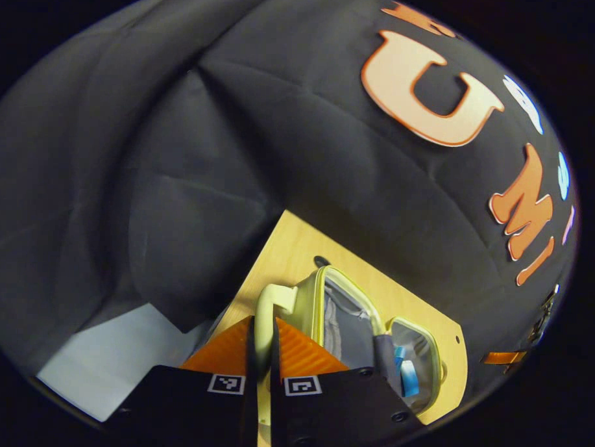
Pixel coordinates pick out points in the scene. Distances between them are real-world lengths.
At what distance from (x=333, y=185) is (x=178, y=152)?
39.4 centimetres

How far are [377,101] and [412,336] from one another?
592 mm

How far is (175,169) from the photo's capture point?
43.9cm

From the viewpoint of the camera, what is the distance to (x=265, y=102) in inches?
15.36

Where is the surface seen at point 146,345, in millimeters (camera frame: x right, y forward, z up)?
(-624, 569, -604)

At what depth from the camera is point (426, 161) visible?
1.322 ft

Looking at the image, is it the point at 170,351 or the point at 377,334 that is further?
the point at 170,351

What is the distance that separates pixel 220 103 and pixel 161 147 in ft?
0.61

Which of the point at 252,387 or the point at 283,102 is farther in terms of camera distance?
the point at 283,102

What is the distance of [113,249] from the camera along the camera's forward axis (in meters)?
0.44

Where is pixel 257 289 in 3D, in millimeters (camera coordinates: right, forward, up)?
(-61, 304, -117)

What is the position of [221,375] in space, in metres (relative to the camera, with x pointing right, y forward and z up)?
(-0.026, 0.055, -0.067)

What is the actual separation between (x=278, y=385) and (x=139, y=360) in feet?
3.15

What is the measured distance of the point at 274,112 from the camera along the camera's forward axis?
40.7 centimetres

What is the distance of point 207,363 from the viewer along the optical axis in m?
0.07

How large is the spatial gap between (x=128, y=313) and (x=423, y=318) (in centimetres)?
122.1

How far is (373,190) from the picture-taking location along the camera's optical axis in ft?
1.58

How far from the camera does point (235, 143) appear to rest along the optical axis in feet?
1.52

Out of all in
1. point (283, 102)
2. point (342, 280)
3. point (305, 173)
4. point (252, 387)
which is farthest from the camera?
point (305, 173)

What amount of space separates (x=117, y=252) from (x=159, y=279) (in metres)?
0.19

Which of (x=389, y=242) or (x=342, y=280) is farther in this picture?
(x=389, y=242)

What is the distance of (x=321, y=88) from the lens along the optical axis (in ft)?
1.17

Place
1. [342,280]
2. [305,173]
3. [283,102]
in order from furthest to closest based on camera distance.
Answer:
[305,173], [283,102], [342,280]
